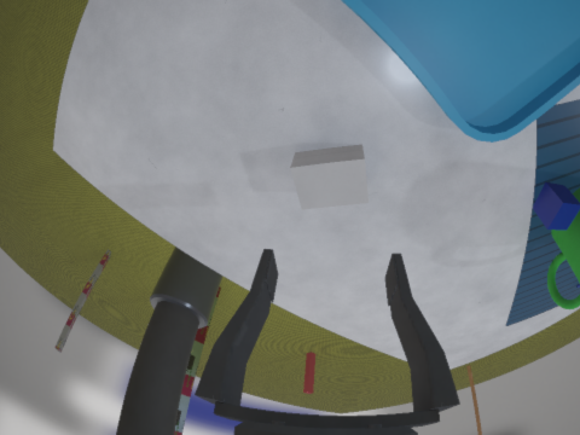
How much more must the gripper move forward for its fingers to be level with the block seen at column 556, row 207? Answer: Roughly 0.04 m.
How much more must the gripper move forward for its fingers to be level with point column 361, row 340? Answer: Roughly 0.06 m.
How much more must the gripper move forward for its fingers to be level with point column 131, row 144? Answer: Roughly 0.07 m.
How much more must the gripper move forward for its fingers to be level with point column 318, row 280? Answer: Roughly 0.06 m.
In which direction and by how much should the end effector translate sideways to align with the block seen at column 556, row 207? Answer: Roughly 0.18 m right.
sideways move needed to align with point column 131, row 144? Answer: Something like 0.17 m left.
Where does point column 318, row 280 sit, left or right, with respect to the gripper? Answer: Hmm, left.
